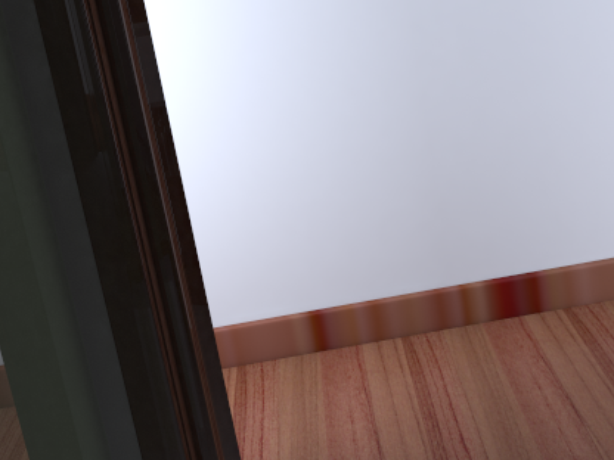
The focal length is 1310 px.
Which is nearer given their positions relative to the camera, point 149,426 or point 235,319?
point 149,426

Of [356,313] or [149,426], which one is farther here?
[356,313]

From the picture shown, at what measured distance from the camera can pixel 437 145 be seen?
130 inches

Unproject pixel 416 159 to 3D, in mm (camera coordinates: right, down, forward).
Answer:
(280, -178, 3321)

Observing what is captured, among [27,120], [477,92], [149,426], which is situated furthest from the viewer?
[477,92]

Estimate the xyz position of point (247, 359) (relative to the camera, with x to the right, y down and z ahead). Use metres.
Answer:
(-0.15, 0.34, 3.43)

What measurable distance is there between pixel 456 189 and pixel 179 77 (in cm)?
75

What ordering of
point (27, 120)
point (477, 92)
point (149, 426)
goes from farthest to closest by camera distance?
point (477, 92)
point (149, 426)
point (27, 120)

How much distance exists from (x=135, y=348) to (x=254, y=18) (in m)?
1.62

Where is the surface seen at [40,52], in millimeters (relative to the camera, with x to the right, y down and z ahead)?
(-326, -218, 1660)

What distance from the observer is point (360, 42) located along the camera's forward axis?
10.6 ft

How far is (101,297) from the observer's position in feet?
5.72

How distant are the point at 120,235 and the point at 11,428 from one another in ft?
1.41

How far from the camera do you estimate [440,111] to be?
10.8 feet

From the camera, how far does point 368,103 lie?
3282mm

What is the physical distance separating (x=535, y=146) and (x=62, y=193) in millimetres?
1850

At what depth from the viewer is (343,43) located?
3243mm

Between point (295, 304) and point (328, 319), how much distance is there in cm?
9

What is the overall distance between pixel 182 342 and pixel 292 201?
5.01 ft

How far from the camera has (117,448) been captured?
1.80 m

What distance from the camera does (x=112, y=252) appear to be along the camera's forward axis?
173 centimetres

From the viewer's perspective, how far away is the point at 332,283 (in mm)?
3400
